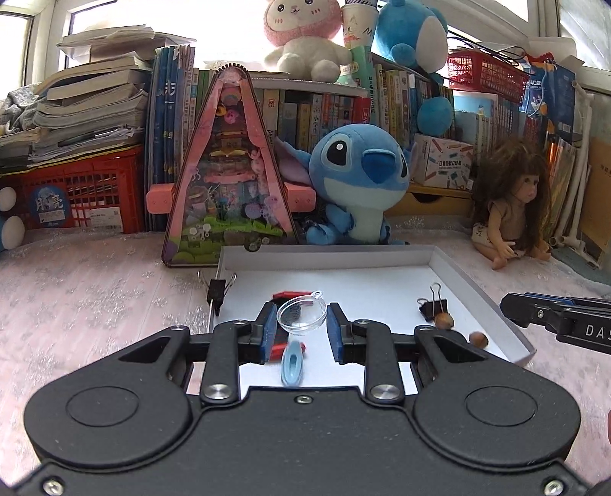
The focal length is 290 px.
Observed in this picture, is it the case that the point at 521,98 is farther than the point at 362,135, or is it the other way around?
the point at 521,98

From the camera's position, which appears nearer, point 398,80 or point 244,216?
point 244,216

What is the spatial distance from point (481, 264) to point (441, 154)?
219 millimetres

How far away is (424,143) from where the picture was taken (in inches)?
19.07

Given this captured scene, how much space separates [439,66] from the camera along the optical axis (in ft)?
1.612

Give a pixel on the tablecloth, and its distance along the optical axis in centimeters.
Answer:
[96,298], 25.6 centimeters

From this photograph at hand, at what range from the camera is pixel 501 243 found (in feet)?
1.356

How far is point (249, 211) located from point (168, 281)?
0.133m

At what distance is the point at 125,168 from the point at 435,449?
0.449 m

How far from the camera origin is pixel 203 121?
27.8 centimetres

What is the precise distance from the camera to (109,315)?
0.241 metres

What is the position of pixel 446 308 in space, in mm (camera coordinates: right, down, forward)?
(167, 79, 299)

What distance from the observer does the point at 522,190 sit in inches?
16.19

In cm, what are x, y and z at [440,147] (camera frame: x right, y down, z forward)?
(25.9, -17.7, 47.6)

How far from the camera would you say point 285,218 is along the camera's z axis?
0.359m

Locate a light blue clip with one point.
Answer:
(292, 363)

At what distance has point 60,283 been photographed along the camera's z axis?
0.260 meters

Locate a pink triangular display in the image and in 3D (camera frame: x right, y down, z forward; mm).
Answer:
[229,172], at (-89, -83, 329)

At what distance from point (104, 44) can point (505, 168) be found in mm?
712

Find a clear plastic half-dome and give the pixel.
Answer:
[302,317]

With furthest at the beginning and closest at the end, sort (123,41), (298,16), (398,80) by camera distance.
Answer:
1. (398,80)
2. (298,16)
3. (123,41)

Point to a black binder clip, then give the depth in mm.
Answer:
(434, 307), 293 mm

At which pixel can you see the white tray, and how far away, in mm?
(477, 290), 301 mm
